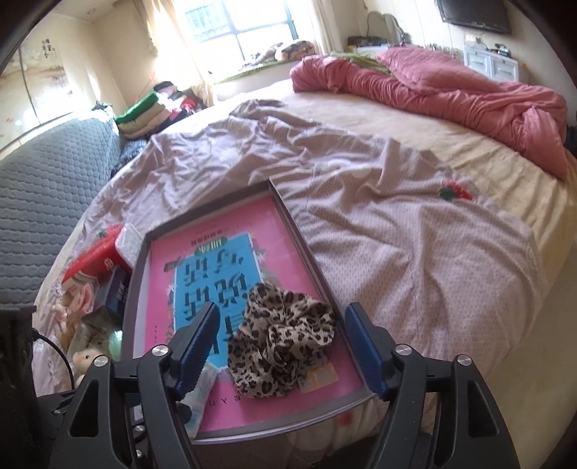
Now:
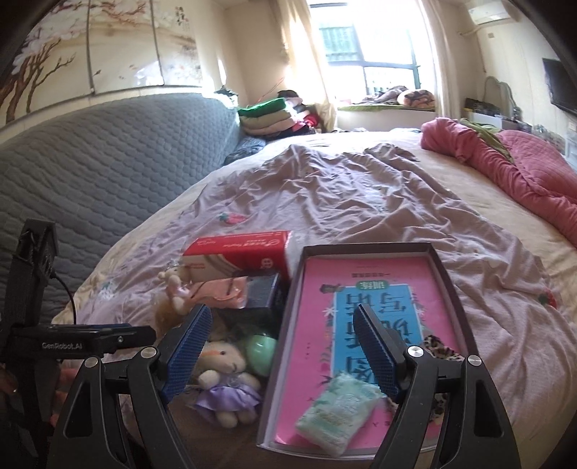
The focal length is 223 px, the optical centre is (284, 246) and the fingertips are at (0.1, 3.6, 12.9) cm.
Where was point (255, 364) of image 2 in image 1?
[115, 360]
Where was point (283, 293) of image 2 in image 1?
[127, 286]
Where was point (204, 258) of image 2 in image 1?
[73, 279]
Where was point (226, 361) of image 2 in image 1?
[89, 364]
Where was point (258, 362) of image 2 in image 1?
[115, 356]
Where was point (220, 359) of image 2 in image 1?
[86, 363]
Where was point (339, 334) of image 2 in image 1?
[178, 309]
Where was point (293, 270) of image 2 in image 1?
[133, 260]
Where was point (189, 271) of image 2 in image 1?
[70, 296]
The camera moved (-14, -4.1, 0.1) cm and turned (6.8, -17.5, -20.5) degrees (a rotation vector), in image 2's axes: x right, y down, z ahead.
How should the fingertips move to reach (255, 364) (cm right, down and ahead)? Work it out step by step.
Match in image 1: (115, 360)
Lens distortion: too large to triangulate
Estimated depth ≈ 21.7 cm
Right of the camera ≈ -3.1 cm
Down from the camera ≈ 12.8 cm
Offset = (right, down, depth) − fingertips = (-3.1, 12.8, 21.7) − (0.1, 3.6, 12.9) = (-3.2, 9.2, 8.8) cm
Between the fingers? no
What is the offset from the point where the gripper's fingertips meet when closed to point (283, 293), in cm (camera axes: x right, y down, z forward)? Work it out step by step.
Match in image 1: (127, 286)
Lens distortion: too large to triangulate
Estimated depth ≈ 30.1 cm
Right of the camera = (x − centre x) × depth / focal length = (283 − 284) × 30.1 / 223 = -0.1 cm
Down from the camera = (y − centre y) × depth / focal length = (293 − 246) × 30.1 / 223 = 6.3 cm
Offset = (right, down, depth) − fingertips = (-0.1, 6.3, 30.1) − (0.1, 3.6, 12.9) = (-0.2, 2.7, 17.2) cm
Between the fingers? no
